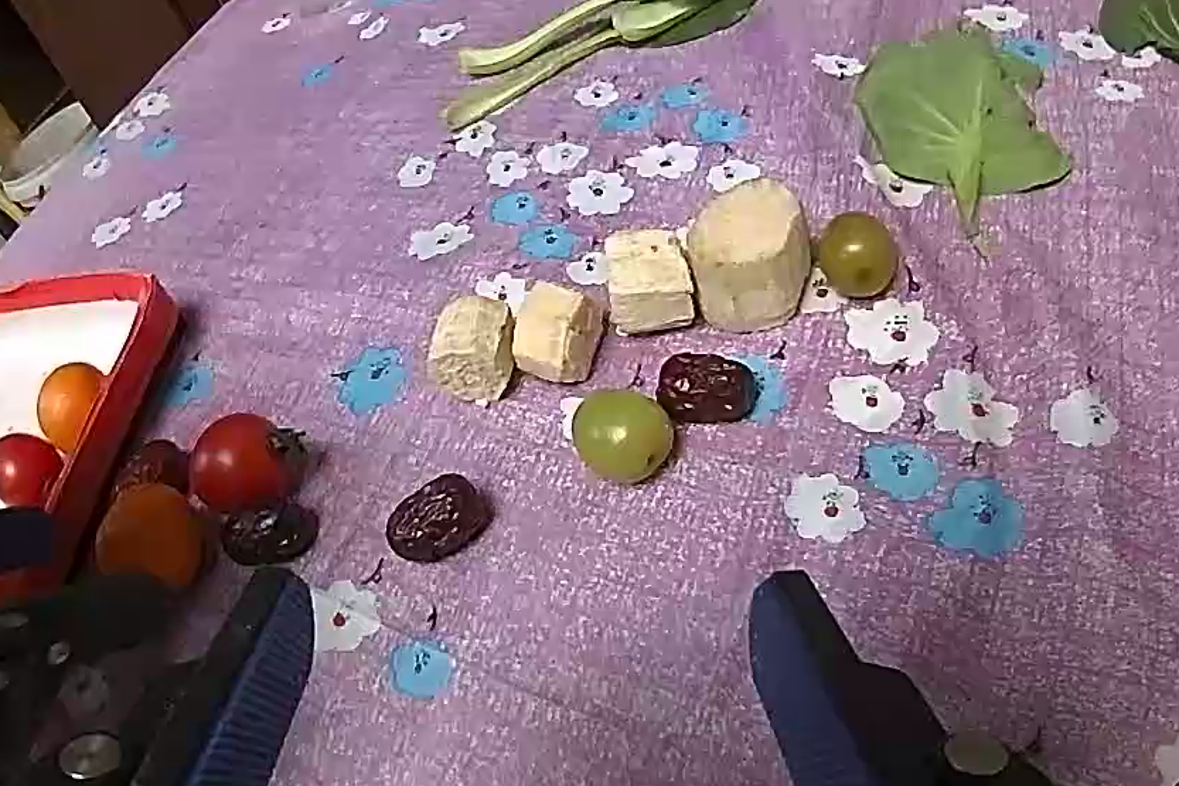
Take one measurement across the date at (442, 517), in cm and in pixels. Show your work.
Actual size ≈ 2.9 cm
Edge pixels: (392, 550), (484, 491)
Size in pixels = √((484 − 392)² + (550 − 491)²) = 109 px
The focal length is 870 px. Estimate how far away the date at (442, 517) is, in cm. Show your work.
Distance = focal length × actual size ÷ size in pixels = 870 × 2.9 ÷ 109 = 23.1 cm
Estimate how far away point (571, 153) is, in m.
0.331
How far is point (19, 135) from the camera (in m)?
1.929
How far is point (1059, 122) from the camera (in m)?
0.266
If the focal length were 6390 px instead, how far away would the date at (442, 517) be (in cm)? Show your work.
Distance = focal length × actual size ÷ size in pixels = 6390 × 2.9 ÷ 109 = 170.0 cm
